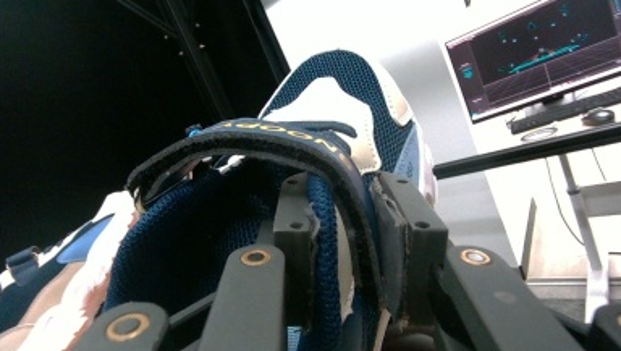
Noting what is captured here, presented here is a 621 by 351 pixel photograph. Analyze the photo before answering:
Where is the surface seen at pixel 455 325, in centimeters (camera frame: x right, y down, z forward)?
(2.8, 2.9, 6.6)

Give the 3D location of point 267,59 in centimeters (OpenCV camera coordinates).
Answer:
(-18.3, -49.9, 151.4)

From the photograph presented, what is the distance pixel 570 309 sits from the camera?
4.457 feet

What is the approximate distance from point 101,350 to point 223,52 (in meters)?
1.638

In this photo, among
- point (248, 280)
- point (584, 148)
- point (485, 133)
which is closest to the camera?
point (248, 280)

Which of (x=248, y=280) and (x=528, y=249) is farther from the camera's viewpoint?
(x=528, y=249)

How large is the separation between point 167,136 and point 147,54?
1.104ft

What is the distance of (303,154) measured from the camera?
0.290 ft

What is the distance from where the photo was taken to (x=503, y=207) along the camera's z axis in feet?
5.320

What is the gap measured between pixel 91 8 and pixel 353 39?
3.440 feet

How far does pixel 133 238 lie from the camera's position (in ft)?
0.312

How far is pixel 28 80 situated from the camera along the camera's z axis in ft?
3.591

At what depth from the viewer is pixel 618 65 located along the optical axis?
1235 mm

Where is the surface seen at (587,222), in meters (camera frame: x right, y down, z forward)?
(1.137, 0.192, 1.410)

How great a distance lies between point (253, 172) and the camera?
0.423 feet

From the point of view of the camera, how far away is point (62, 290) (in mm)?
349

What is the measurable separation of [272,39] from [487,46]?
930mm

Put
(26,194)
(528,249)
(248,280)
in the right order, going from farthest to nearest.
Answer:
(528,249) → (26,194) → (248,280)

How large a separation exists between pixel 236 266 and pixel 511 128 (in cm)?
151.4

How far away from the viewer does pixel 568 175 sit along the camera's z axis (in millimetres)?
1383

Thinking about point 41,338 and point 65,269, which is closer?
point 41,338

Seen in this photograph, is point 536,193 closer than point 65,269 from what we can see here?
No

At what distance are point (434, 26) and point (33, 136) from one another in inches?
59.06
